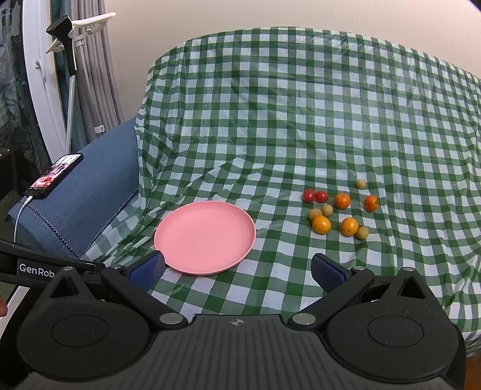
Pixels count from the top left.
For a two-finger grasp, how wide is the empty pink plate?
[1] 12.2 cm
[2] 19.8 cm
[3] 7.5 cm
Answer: 2
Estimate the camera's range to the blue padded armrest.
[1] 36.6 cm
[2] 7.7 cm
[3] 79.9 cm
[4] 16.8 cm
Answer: 1
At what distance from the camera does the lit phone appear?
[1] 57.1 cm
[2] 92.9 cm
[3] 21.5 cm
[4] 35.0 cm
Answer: 4
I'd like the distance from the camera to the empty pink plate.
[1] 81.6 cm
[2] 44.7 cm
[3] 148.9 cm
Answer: 2
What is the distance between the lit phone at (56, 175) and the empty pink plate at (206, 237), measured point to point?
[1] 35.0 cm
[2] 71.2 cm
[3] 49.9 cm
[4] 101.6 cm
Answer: 1
